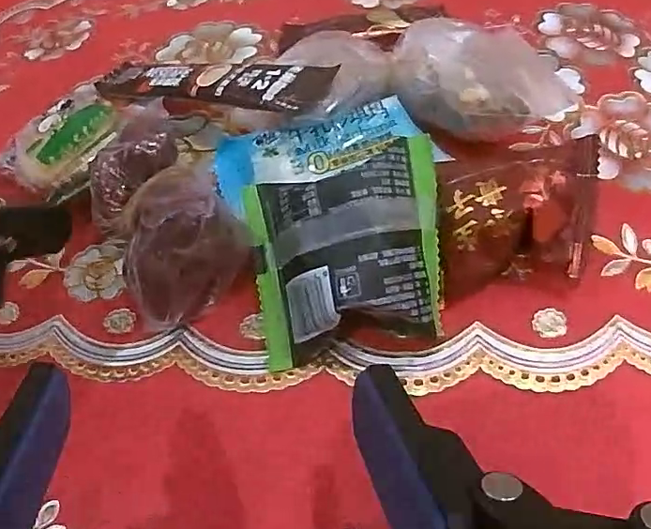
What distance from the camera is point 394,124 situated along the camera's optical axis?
8.22 inches

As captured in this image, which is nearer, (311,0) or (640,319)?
(640,319)

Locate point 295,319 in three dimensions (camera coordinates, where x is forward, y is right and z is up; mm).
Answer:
(181, -9, -17)

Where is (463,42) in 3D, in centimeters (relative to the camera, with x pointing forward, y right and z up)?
(20.5, 5.6, 8.2)

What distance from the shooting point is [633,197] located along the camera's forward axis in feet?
0.673

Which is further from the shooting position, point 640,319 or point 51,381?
point 640,319

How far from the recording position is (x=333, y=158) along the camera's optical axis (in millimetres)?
205

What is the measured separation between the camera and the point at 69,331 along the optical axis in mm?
198

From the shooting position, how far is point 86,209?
0.231 metres

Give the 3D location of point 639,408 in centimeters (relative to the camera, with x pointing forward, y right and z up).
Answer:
(16.2, 10.3, -4.7)

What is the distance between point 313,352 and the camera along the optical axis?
7.21 inches

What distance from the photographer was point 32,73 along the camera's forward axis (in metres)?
0.297

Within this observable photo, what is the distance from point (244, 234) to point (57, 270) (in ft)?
0.290

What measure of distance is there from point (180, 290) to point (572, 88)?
0.194 meters

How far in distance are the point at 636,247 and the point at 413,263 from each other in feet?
0.310

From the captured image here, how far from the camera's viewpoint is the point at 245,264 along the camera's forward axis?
0.207 m

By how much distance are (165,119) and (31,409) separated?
0.128 metres

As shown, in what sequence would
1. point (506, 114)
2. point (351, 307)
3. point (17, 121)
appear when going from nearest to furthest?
point (351, 307) → point (506, 114) → point (17, 121)

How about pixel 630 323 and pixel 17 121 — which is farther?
pixel 17 121

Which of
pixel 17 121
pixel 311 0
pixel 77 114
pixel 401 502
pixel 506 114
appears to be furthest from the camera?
pixel 311 0

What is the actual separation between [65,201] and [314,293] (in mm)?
115

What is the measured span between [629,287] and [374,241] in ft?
0.322

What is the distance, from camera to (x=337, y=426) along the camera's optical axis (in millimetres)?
173
